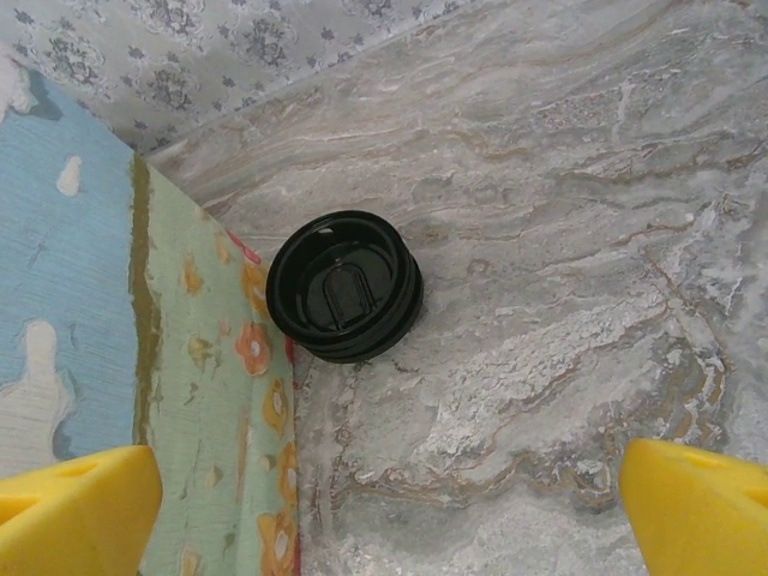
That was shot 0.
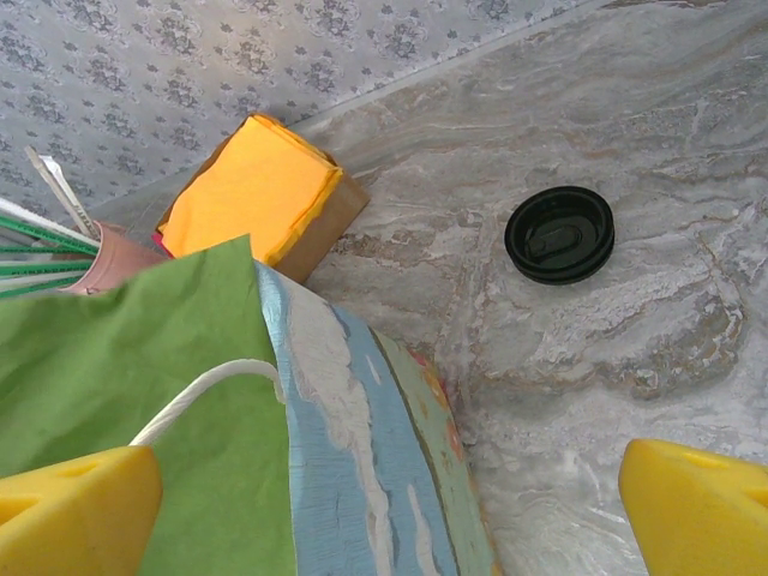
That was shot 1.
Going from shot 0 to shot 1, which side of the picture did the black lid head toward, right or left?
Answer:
right
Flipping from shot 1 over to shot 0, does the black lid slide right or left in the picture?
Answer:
left
